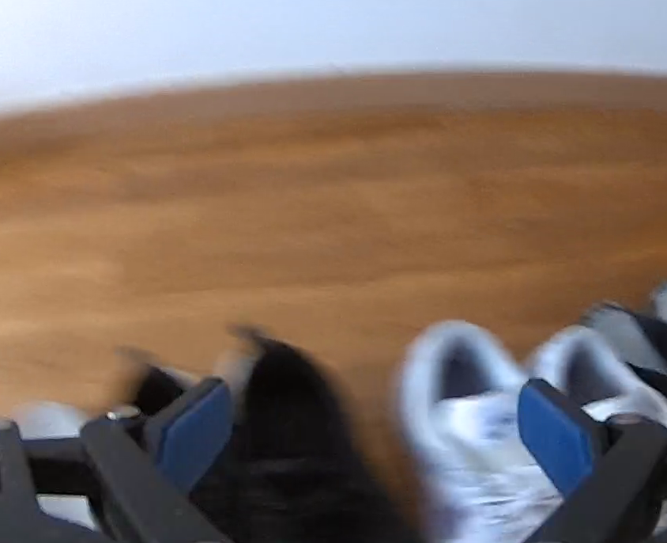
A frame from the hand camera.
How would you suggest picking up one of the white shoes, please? Grip it gently by the heel collar.
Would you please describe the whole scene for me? Several shoes are lined up on a warm brown wooden floor, including a black pair and a white pair, with more partly visible at the sides. A pale wall runs along the top of the view. Dark gripper jaws with blue pads reach in from the bottom, and the picture is somewhat blurry.
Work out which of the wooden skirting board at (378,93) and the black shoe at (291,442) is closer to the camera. black shoe
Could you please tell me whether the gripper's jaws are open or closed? The gripper's jaws are open, with a wide gap between them.
